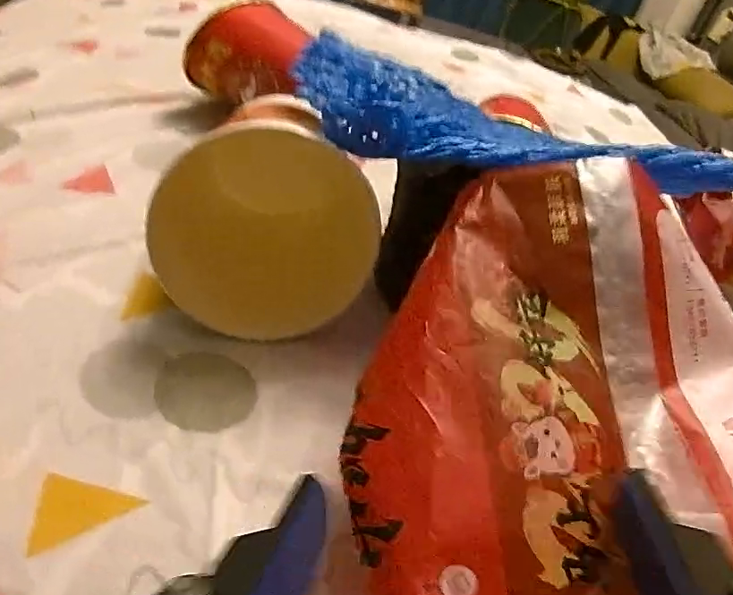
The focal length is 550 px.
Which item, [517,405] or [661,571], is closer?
[661,571]

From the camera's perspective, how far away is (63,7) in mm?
433

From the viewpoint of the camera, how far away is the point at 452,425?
0.110 meters

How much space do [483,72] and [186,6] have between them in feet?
1.007

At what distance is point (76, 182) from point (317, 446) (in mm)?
168

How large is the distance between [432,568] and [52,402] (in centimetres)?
12.0

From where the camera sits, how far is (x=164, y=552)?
0.120 meters

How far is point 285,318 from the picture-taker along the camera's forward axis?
17.5 cm

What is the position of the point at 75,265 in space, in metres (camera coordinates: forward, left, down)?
(0.186, 0.111, -0.014)

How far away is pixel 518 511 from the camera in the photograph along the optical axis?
97 mm

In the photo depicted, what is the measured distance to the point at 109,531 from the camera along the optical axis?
0.120 m

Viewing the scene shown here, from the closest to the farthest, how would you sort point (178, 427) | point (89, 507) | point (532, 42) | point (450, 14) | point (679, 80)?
1. point (89, 507)
2. point (178, 427)
3. point (532, 42)
4. point (679, 80)
5. point (450, 14)

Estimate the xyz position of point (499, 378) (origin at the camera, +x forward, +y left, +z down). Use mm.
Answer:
(113, -28, 17)

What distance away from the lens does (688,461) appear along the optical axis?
95 millimetres

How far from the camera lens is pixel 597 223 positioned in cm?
12.1

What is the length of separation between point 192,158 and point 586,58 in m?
2.688

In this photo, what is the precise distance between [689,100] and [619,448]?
251.3 centimetres

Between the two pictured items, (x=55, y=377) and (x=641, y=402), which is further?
(x=55, y=377)

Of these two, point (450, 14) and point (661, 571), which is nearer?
point (661, 571)

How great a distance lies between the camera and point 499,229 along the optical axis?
13.0cm

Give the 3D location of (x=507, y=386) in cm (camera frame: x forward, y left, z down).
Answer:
(11.1, -3.0, 1.9)

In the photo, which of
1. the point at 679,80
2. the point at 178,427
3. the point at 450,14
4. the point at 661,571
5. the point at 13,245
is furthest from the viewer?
the point at 450,14

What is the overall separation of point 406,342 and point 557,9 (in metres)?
1.337
